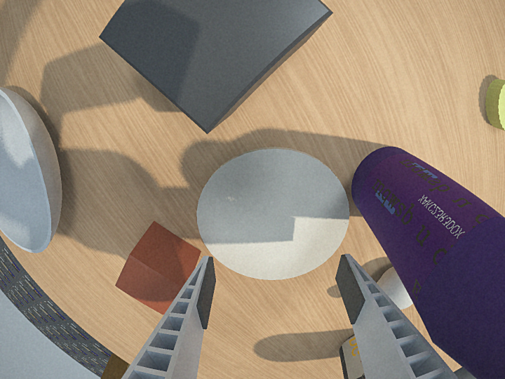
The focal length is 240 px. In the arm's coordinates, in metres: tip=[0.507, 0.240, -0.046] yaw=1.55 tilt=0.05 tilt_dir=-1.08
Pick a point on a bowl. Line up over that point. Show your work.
Bowl: pixel (24, 175)
Where the gripper would land: (275, 231)
Gap right in the image ≈ -0.209 m
Gap up in the image ≈ 0.038 m
Image right, in the arm's axes = (cos(yaw), sin(yaw)) = (cos(1.55), sin(1.55)) = (0.021, 1.000)
Image up, in the arm's axes = (-sin(yaw), cos(yaw)) = (-1.000, 0.021)
Move = gap right · image right + gap up · image up = -0.209 · (0.021, 1.000) + 0.038 · (-1.000, 0.021) = (-0.042, -0.208) m
Goal = tip + move = (0.507, 0.240) + (-0.042, -0.208) = (0.465, 0.032) m
Distance to move = √((-0.042)² + (-0.208)²) = 0.212 m
Already lined up (within 0.02 m)? 0.212 ≥ 0.02, so no
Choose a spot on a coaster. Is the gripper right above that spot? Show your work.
Coaster: pixel (273, 213)
Where the gripper would land: (275, 231)
Gap right in the image ≈ -0.002 m
Gap up in the image ≈ 0.012 m
Image right, in the arm's axes = (cos(yaw), sin(yaw)) = (cos(1.55), sin(1.55)) = (0.021, 1.000)
Image up, in the arm's axes = (-sin(yaw), cos(yaw)) = (-1.000, 0.021)
Move = gap right · image right + gap up · image up = -0.002 · (0.021, 1.000) + 0.012 · (-1.000, 0.021) = (-0.012, -0.002) m
Goal = tip + move = (0.507, 0.240) + (-0.012, -0.002) = (0.495, 0.238) m
Distance to move = √((-0.012)² + (-0.002)²) = 0.012 m
Lined up (within 0.02 m)? 0.012 < 0.02, so yes
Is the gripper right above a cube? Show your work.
Cube: pixel (158, 268)
Where the gripper would land: (275, 231)
Gap right in the image ≈ -0.065 m
Gap up in the image ≈ -0.008 m
Image right, in the arm's axes = (cos(yaw), sin(yaw)) = (cos(1.55), sin(1.55)) = (0.021, 1.000)
Image up, in the arm's axes = (-sin(yaw), cos(yaw)) = (-1.000, 0.021)
Move = gap right · image right + gap up · image up = -0.065 · (0.021, 1.000) + (-0.008) · (-1.000, 0.021) = (0.007, -0.065) m
Goal = tip + move = (0.507, 0.240) + (0.007, -0.065) = (0.514, 0.175) m
Distance to move = √(0.007² + (-0.065)²) = 0.065 m
Lined up (within 0.02 m)? 0.065 ≥ 0.02, so no
